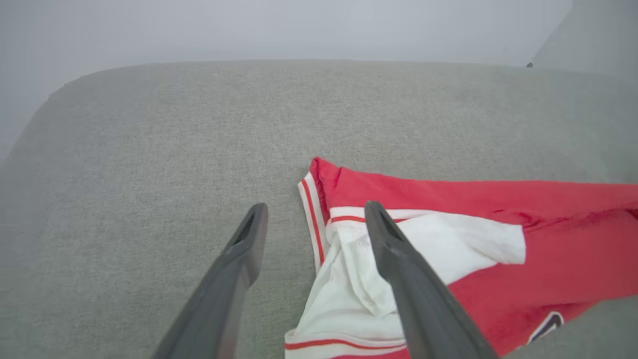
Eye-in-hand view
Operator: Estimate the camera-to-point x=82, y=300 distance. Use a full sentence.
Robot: The camera is separated from point x=82, y=300 by 17.6 cm.
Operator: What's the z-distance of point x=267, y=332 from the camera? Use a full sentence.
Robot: In camera coordinates, point x=267, y=332 has a depth of 17.6 cm.
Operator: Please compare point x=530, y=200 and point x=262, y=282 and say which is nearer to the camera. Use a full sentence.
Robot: Between point x=530, y=200 and point x=262, y=282, the one more in the foreground is point x=262, y=282.
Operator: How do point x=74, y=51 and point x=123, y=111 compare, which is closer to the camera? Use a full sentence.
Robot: Comparing point x=74, y=51 with point x=123, y=111, the nearer to the camera is point x=123, y=111.
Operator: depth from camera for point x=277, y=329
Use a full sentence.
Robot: The distance from the camera to point x=277, y=329 is 17.7 cm.
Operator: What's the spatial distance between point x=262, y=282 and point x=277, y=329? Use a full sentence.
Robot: The Euclidean distance from point x=262, y=282 to point x=277, y=329 measures 3.5 cm.
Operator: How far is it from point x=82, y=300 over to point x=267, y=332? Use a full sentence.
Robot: Between point x=82, y=300 and point x=267, y=332, the distance is 14.3 cm.
